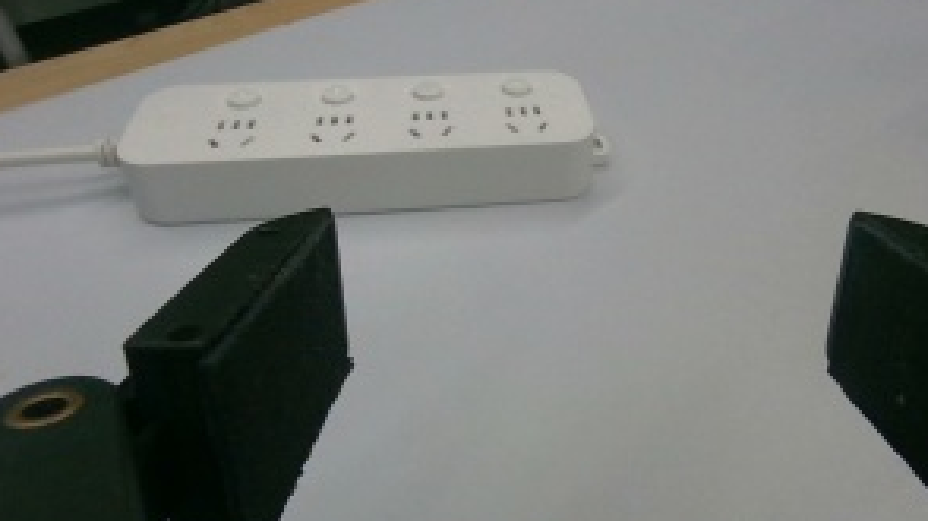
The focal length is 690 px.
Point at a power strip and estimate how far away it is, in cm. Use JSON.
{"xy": [266, 149], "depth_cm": 28.5}
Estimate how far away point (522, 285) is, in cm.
27.8
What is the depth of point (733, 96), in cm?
39.9
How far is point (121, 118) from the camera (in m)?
0.36
